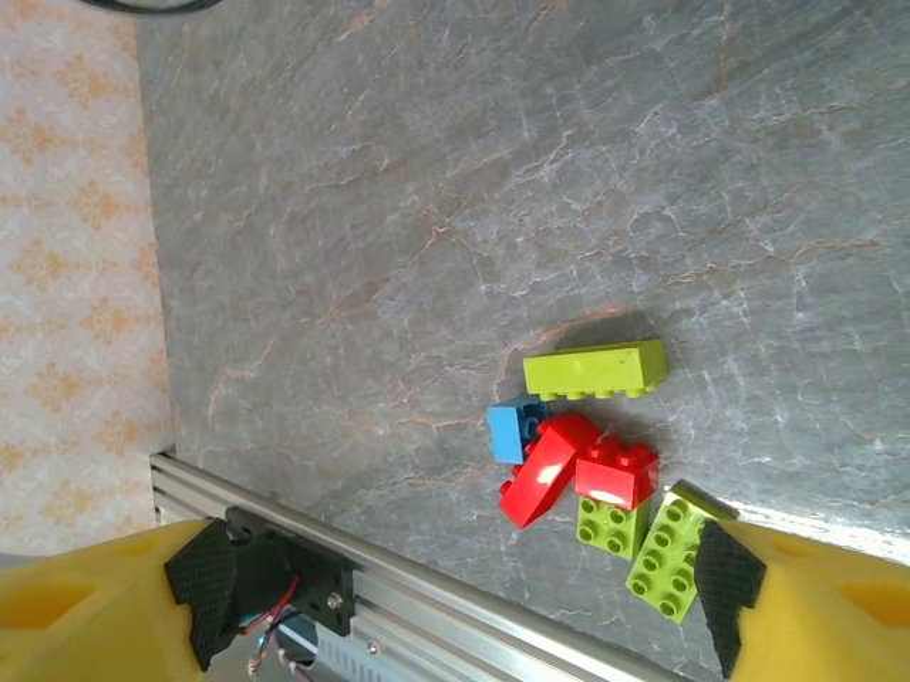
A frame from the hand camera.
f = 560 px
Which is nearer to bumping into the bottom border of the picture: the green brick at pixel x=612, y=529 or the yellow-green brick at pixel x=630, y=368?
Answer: the green brick
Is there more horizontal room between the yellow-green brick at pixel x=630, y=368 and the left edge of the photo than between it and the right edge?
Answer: yes
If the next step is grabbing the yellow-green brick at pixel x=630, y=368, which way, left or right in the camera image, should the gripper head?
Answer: right
